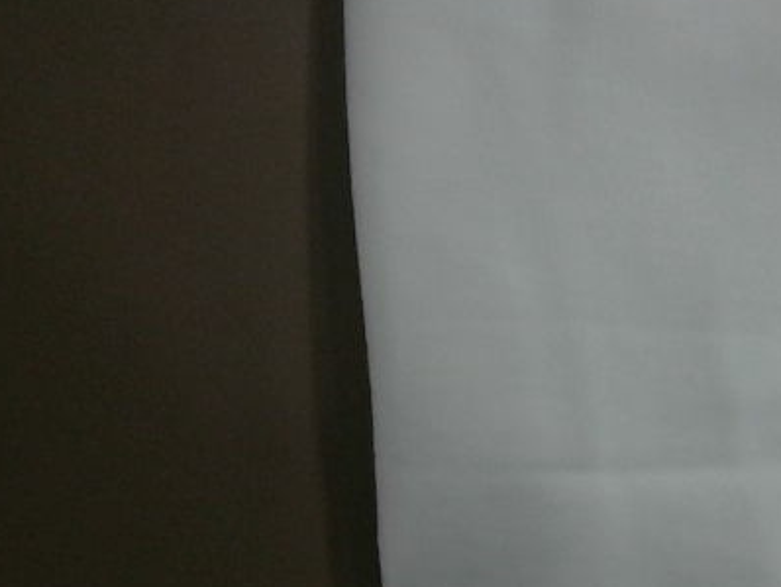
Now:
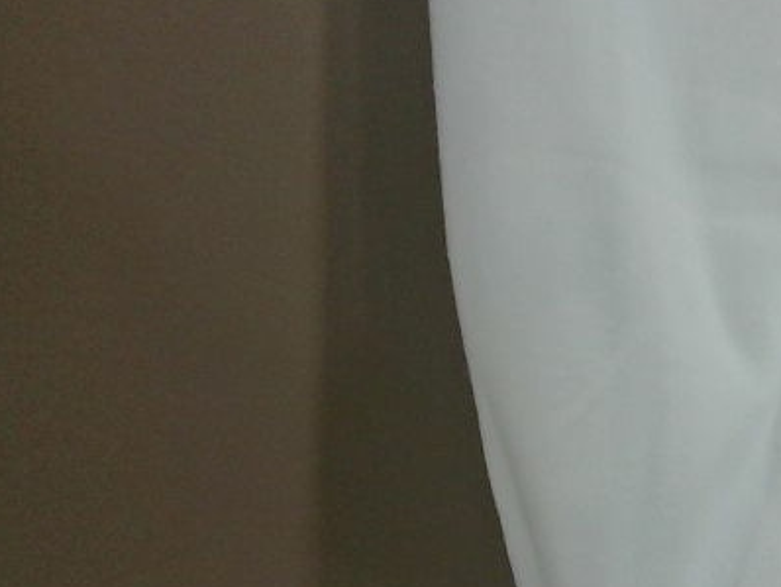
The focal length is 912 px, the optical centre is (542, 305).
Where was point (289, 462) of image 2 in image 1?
out of view
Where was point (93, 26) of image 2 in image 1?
[71, 375]
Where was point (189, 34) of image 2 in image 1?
[175, 367]
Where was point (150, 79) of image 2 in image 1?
[137, 422]
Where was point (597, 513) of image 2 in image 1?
out of view
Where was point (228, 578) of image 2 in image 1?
out of view
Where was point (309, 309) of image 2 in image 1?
out of view
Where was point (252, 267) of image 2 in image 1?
out of view
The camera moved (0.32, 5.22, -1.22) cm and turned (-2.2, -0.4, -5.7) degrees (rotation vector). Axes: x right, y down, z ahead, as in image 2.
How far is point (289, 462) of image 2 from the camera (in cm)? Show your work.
In image 1: out of view, so can't triangulate
Depth by eye: about 18.8 cm
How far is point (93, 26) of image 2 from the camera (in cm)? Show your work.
In image 1: (71, 375)
Lens distortion: small
With the camera's turn undone = (71, 375) rotated by (2.2, 0.4, 5.7) degrees = (77, 293)
Shift in y = 293 - 26 = 267 px
Pixels from centre = 293 - 305 = -12 px
Depth = (focal length * move down - pixels from centre * move ahead) / shift = (912 * 5.22 - (-12) * (-1.22)) / 267 = (4760.64 - 14.64) / 267 = 4746 / 267 = 17.8 cm
